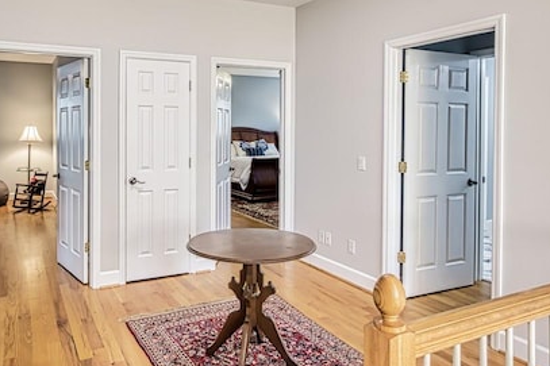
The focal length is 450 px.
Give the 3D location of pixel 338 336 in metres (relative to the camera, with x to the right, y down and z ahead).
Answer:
(0.40, 0.99, 3.04)

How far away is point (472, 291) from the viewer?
4.06m

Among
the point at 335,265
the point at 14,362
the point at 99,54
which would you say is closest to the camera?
the point at 14,362

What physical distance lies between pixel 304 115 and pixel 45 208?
499 centimetres

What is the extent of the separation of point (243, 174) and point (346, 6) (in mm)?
4412

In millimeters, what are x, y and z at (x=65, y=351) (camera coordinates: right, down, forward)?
(-1265, 1014, 2672)

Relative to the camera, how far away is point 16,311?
3.20 m

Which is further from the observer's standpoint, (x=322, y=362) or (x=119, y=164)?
(x=119, y=164)

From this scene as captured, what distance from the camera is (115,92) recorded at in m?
3.67

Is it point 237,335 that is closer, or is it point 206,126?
point 237,335

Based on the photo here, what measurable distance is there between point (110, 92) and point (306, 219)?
226 cm

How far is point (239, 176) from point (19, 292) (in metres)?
4.82

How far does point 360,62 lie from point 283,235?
1809 millimetres

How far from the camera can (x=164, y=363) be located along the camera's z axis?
8.50ft

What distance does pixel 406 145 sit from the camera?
3.69m

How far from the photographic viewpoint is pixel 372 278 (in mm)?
3858

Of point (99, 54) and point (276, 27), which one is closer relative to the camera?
point (99, 54)

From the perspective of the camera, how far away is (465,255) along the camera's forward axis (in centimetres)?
411

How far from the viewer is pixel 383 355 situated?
1.05 metres

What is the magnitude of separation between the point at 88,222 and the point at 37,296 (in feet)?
2.27

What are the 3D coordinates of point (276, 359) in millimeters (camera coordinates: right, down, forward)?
(-3, 1017, 2692)

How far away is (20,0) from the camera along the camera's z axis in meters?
3.22

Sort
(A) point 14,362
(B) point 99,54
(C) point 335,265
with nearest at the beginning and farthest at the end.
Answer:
(A) point 14,362
(B) point 99,54
(C) point 335,265
